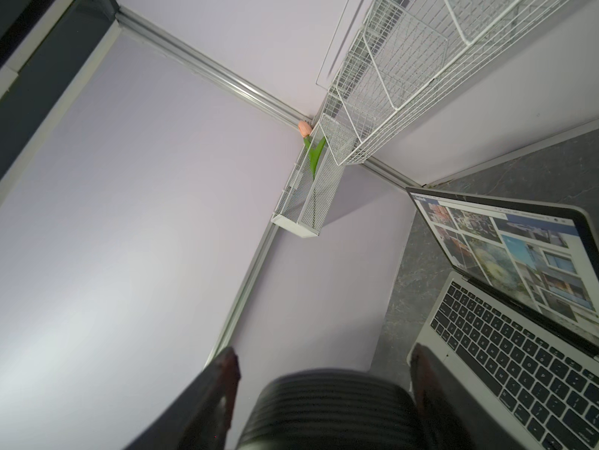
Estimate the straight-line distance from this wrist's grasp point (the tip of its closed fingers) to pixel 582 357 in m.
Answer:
0.382

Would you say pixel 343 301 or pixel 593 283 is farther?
pixel 343 301

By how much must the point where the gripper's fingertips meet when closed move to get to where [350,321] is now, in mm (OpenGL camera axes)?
(144, -212, -631)

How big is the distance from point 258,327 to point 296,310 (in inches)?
4.23

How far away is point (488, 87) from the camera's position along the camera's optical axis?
0.410 meters

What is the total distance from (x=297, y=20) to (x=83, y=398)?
0.878m

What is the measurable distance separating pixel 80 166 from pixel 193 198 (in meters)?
0.264

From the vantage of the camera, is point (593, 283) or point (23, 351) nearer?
point (593, 283)

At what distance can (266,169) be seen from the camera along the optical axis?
29.65 inches

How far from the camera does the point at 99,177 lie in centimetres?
67.6

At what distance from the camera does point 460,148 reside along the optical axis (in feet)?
1.868

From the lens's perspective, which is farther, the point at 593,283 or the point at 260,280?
the point at 260,280

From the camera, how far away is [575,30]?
29.0cm

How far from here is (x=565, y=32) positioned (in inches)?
11.70

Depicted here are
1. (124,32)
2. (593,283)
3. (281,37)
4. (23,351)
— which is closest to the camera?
(593,283)

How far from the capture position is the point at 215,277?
2.289 feet

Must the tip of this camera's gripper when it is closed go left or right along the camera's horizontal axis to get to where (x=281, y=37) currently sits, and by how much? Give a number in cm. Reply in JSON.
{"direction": "left", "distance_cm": 4.5}

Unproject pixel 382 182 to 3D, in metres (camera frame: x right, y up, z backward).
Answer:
(0.275, 0.131, -0.795)

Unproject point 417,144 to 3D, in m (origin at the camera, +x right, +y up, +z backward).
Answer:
(0.314, 0.200, -0.636)

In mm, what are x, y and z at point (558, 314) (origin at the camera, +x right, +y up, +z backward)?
(318, -102, -282)

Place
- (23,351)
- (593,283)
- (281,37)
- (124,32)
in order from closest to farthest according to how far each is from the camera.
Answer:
(593,283), (281,37), (23,351), (124,32)

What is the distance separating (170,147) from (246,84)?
0.267 metres

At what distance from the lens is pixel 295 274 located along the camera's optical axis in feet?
2.371

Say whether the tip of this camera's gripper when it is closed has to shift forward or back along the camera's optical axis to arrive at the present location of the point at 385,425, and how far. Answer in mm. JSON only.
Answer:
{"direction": "back", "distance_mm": 22}

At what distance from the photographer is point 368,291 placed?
0.744 meters

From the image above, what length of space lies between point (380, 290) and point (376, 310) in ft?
0.179

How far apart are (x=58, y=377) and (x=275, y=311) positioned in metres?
0.483
